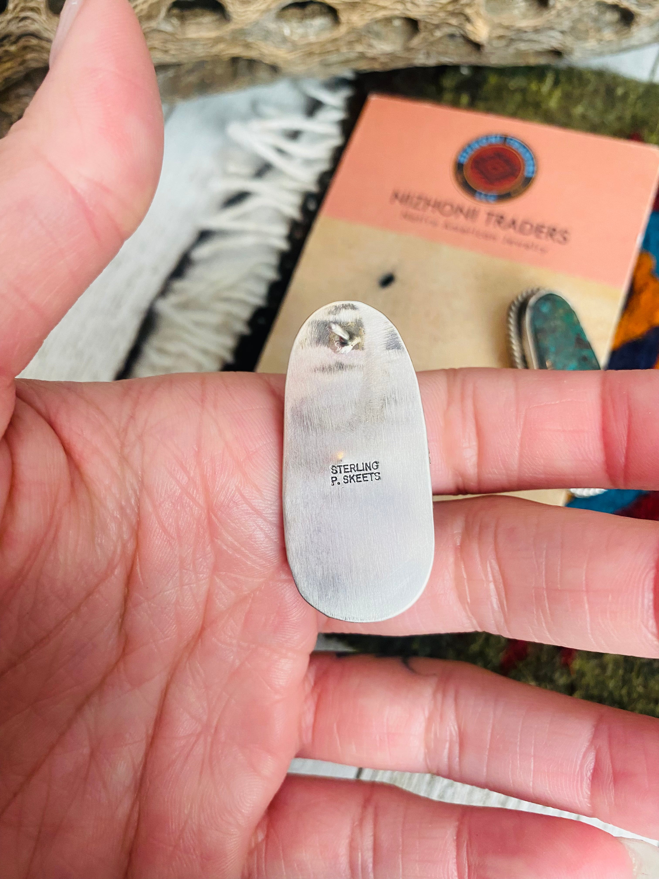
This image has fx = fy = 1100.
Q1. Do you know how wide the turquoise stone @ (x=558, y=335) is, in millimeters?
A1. 17 mm

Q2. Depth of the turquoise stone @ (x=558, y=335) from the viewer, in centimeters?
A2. 28.0 cm

